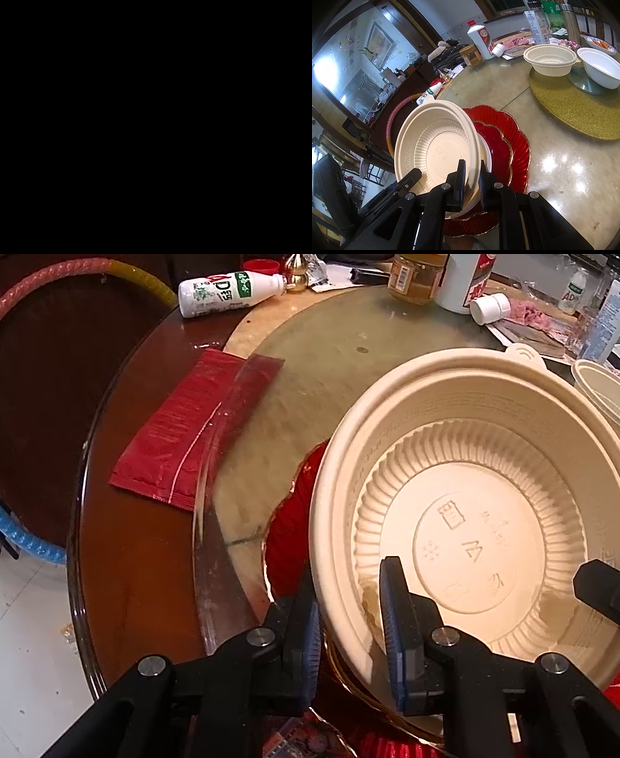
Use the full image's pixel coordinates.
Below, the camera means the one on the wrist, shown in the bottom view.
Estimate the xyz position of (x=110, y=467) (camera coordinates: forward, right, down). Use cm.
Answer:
(25.9, -16.2, -2.7)

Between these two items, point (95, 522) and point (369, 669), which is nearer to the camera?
point (369, 669)

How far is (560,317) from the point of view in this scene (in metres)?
0.634

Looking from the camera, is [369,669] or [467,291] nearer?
[369,669]

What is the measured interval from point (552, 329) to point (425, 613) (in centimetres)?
64.8

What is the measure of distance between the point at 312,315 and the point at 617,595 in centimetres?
42.1

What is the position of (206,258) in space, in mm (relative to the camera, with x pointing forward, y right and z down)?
(1128, -437, -948)

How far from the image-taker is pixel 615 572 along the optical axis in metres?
0.103

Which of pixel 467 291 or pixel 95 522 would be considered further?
pixel 467 291

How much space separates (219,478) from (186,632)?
11.2 cm

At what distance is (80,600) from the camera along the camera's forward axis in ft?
0.645

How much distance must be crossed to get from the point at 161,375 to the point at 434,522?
12.19 inches

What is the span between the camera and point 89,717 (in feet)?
0.187

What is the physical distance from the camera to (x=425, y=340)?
0.412 metres

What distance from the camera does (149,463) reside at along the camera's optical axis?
25.0 cm

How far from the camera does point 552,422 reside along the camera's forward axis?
131 mm

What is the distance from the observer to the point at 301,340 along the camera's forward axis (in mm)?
363

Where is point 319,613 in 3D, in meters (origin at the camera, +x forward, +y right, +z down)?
(0.097, 0.002, 0.030)

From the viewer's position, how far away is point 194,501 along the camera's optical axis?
24.0 cm

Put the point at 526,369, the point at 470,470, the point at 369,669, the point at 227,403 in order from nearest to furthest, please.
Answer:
the point at 369,669
the point at 526,369
the point at 470,470
the point at 227,403

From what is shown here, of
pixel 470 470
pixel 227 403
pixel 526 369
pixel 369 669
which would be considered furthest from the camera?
pixel 227 403

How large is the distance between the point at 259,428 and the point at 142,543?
5.14 inches

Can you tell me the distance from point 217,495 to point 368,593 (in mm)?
152
